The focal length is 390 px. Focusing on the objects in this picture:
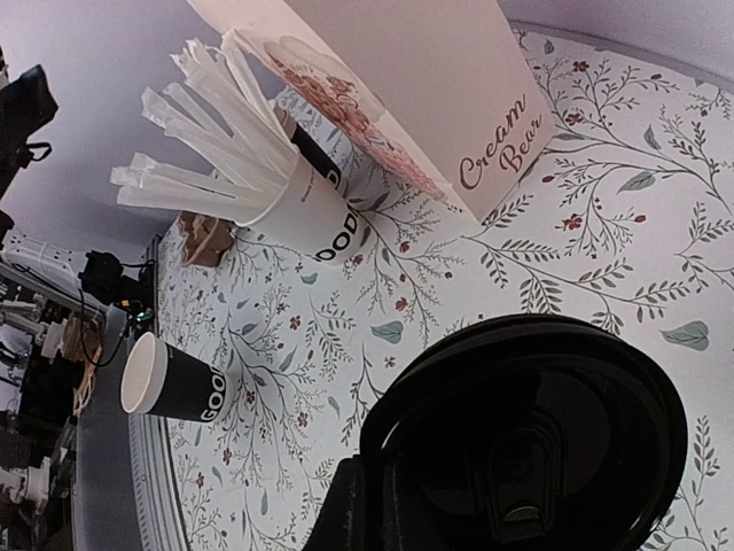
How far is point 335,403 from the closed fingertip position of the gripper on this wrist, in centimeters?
23.6

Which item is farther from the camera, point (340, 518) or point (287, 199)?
point (287, 199)

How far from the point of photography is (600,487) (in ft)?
0.30

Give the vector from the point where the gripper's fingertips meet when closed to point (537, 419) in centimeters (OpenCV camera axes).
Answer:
(4.5, -1.2, 0.3)

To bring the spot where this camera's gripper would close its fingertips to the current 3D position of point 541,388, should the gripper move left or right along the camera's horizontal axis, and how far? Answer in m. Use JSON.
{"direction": "right", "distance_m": 0.044}

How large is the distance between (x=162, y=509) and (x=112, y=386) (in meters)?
0.39

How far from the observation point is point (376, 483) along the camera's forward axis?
3.30 inches

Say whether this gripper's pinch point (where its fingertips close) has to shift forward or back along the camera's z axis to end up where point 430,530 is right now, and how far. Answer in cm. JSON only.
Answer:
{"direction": "back", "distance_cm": 3.3}

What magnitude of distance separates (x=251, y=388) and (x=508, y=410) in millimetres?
354

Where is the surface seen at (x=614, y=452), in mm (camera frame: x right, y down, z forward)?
(72, 53, 91)

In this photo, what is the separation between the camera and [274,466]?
12.95 inches

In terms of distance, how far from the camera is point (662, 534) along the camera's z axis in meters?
0.14

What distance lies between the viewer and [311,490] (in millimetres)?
294

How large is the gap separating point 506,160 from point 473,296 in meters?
0.11

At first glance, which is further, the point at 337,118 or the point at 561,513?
the point at 337,118

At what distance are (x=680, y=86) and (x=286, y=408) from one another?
464mm

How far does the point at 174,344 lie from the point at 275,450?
1.038 ft

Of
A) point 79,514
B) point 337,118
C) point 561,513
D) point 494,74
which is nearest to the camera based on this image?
point 561,513

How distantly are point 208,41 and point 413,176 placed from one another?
685 mm

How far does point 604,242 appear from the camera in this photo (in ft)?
0.77

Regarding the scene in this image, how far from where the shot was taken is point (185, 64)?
0.21 metres

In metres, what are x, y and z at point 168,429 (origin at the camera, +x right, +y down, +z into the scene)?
(-0.285, 0.223, 0.476)

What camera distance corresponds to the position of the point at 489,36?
0.22 meters

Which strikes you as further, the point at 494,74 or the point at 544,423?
the point at 494,74

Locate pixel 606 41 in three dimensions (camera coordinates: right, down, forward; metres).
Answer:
(0.242, -0.236, 0.300)

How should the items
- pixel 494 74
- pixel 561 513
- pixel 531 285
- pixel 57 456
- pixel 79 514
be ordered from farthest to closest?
pixel 57 456, pixel 79 514, pixel 531 285, pixel 494 74, pixel 561 513

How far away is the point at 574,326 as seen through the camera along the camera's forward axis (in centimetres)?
7.9
